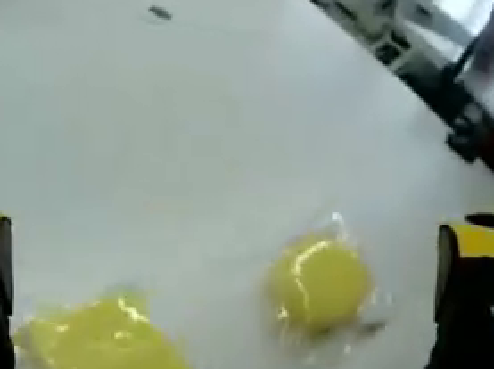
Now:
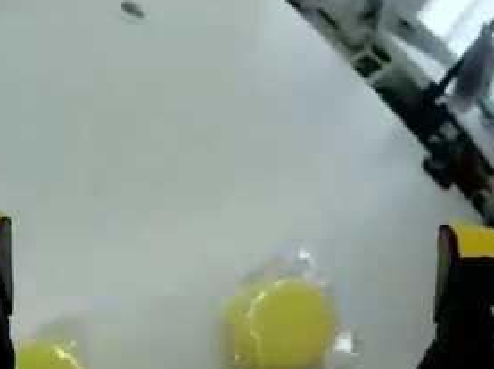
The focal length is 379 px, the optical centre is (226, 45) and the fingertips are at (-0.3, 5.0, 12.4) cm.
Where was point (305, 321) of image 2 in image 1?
[343, 278]
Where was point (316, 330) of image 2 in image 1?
[352, 287]
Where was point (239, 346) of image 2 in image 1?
[286, 300]
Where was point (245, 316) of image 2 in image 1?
[290, 272]
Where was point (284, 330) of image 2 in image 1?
[325, 285]
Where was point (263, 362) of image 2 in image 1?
[309, 315]
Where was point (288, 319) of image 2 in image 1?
[328, 276]
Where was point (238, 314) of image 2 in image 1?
[282, 272]
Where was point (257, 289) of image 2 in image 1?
[299, 249]
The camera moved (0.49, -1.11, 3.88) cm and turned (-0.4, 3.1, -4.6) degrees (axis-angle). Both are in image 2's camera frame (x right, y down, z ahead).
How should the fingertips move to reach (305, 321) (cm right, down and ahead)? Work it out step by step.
Match in image 1: (343, 278)
Lens distortion: too large to triangulate
Depth by eye: about 21.4 cm
Right of the camera: about 5.7 cm
Down from the camera: about 19.8 cm
From the fingertips = (right, down, depth) - fingertips = (5.7, 19.8, 21.4) - (-0.3, 5.0, 12.4) = (6.0, 14.8, 9.0) cm
If I closed now, would that point be between the fingertips? no
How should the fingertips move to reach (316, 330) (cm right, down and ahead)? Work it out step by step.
Match in image 1: (352, 287)
Lens distortion: too large to triangulate
Depth by eye: about 21.0 cm
Right of the camera: about 6.5 cm
Down from the camera: about 20.6 cm
From the fingertips = (right, down, depth) - fingertips = (6.5, 20.6, 21.0) - (-0.3, 5.0, 12.4) = (6.8, 15.6, 8.6) cm
If I closed now, would that point be between the fingertips? no
